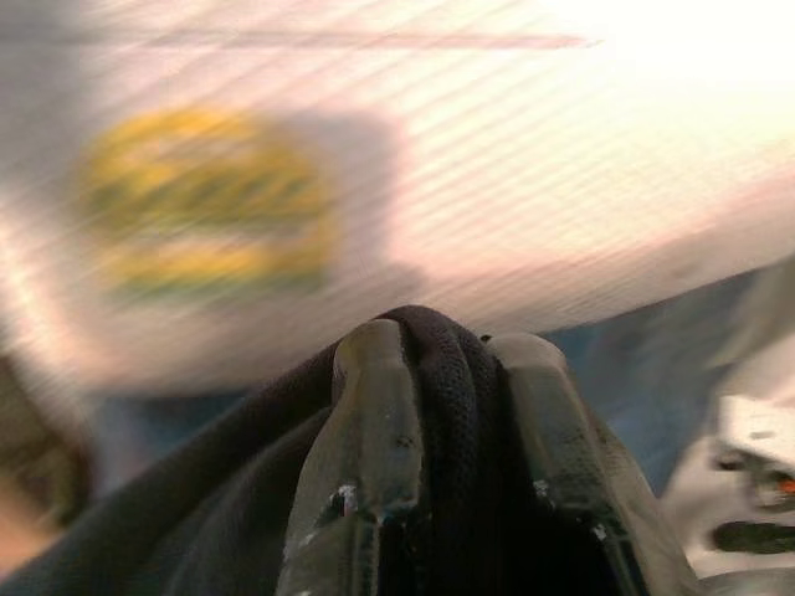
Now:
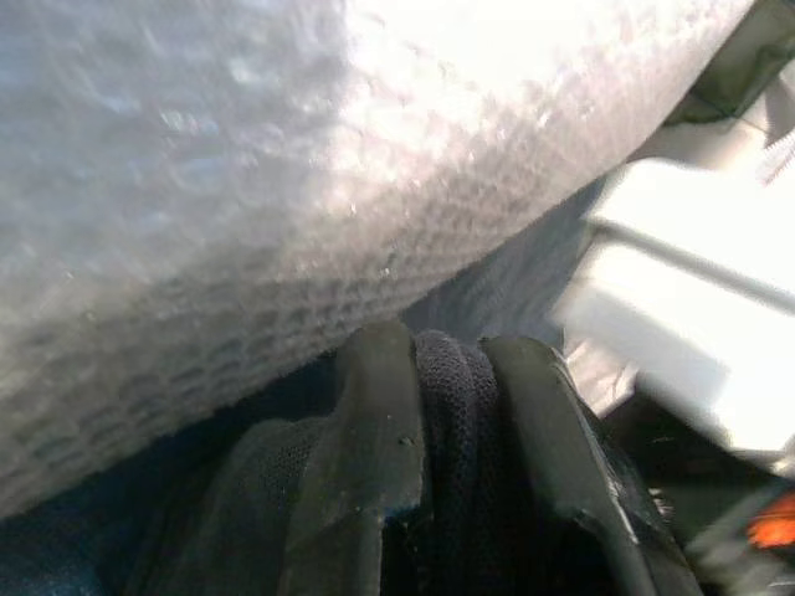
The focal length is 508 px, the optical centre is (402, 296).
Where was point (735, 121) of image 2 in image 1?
out of view
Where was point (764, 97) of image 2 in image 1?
out of view
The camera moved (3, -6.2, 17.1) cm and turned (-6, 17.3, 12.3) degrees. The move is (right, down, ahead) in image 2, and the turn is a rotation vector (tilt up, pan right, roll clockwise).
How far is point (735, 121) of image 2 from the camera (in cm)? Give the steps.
Same point in image 1: out of view, so can't triangulate
Estimated depth ≈ 48.6 cm
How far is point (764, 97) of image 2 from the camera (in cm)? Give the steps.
Same point in image 1: out of view, so can't triangulate
Estimated depth ≈ 46.3 cm
